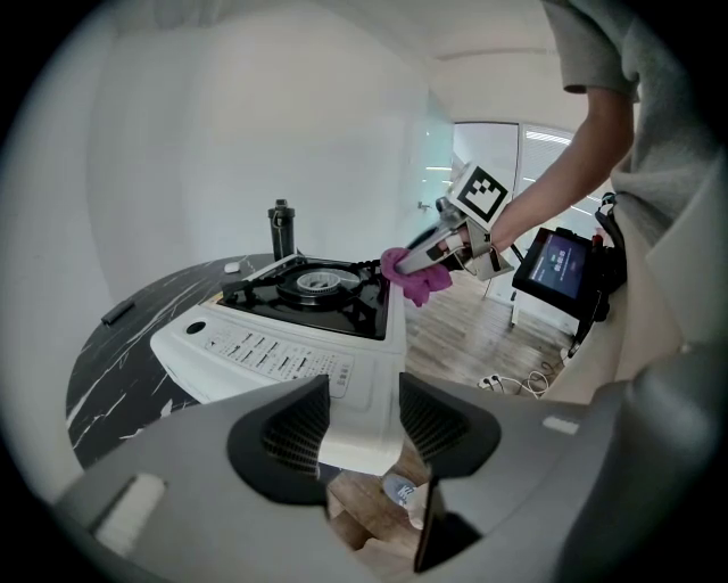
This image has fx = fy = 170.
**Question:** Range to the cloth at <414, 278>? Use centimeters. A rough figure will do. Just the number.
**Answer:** 27

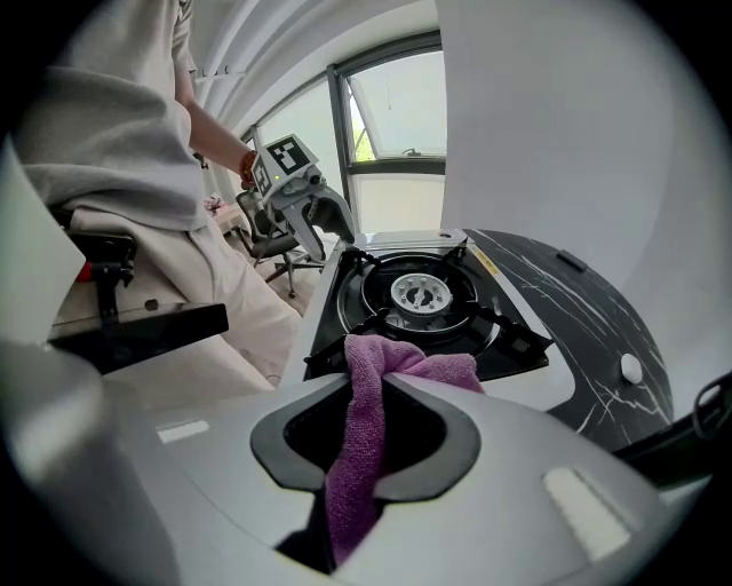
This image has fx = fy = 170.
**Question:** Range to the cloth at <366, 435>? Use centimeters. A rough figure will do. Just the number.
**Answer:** 7

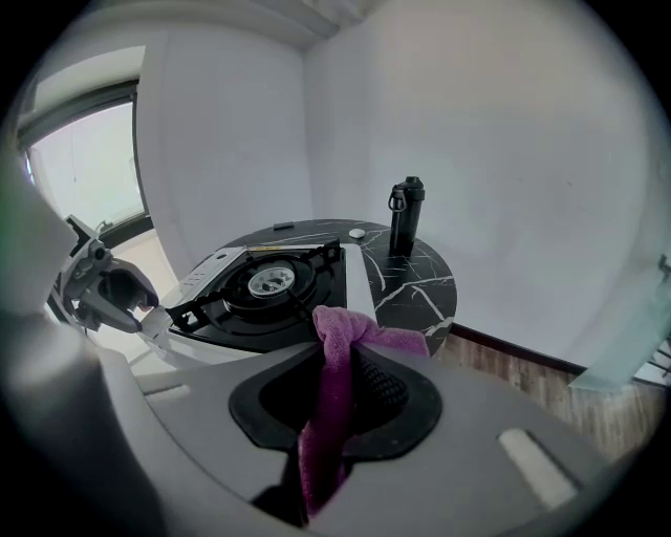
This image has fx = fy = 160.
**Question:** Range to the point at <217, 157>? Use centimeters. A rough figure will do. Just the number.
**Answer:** 60

